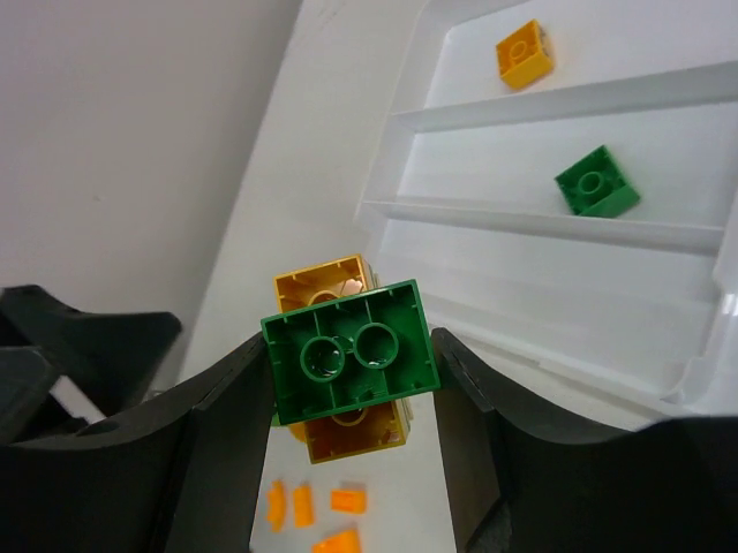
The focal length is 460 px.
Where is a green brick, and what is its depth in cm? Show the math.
Position in the image: (352, 351)
Opposite edges: (335, 300), (362, 407)
Size in the image = sqrt((362 - 335)^2 + (407 - 300)^2) = 110 px
True size: about 3.1 cm
Distance = focal length * true size / size in the image = 460 * 3.1 / 110 = 13.0 cm
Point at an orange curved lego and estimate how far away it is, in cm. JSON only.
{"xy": [275, 495], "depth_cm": 43.3}
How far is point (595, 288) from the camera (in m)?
0.26
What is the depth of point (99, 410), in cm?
24.7
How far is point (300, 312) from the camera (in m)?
0.13
